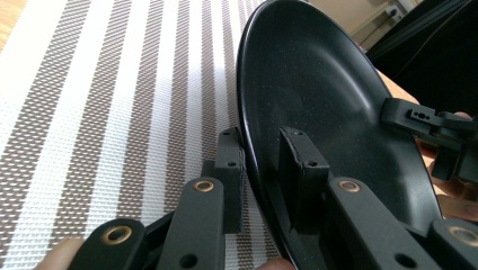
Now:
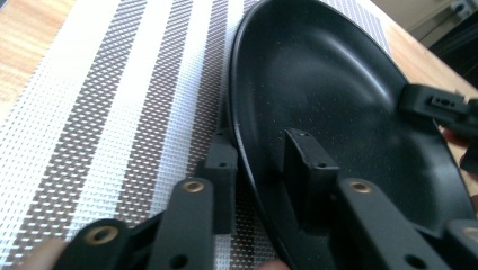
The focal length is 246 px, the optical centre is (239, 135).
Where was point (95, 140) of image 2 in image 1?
[35, 159]
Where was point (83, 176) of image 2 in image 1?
[25, 190]
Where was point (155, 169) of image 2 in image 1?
[92, 179]
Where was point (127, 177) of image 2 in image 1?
[67, 187]
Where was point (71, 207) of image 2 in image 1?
[14, 217]
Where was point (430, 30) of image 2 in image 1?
[371, 32]
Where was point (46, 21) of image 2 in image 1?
out of view
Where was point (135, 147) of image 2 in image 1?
[74, 162]
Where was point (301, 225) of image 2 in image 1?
on the gripper
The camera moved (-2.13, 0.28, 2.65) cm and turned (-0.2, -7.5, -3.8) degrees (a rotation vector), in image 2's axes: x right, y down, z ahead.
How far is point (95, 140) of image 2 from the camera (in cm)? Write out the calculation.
Match in image 1: (35, 159)
Lens distortion: small
Corrected for the turn = (35, 159) rotated by (0.2, 7.5, 3.8) degrees = (83, 145)
Shift in x = 83 - 95 = -12 px
Pixels from centre = 83 - 239 = -156 px
Depth = (focal length · move right - pixels from centre · move ahead) / shift = (246 · (-2.13) - (-156) · 2.65) / (-12) = (-523.98 - (-413.4)) / (-12) = -110.58 / (-12) = 9.2 cm
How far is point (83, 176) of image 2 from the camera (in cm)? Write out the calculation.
Match in image 1: (25, 190)
Lens distortion: small
Corrected for the turn = (25, 190) rotated by (0.2, 7.5, 3.8) degrees = (73, 172)
Shift in x = 73 - 83 = -10 px
Pixels from centre = 73 - 239 = -166 px
Depth = (focal length · move right - pixels from centre · move ahead) / shift = (246 · (-2.13) - (-166) · 2.65) / (-10) = (-523.98 - (-439.9)) / (-10) = -84.08 / (-10) = 8.4 cm
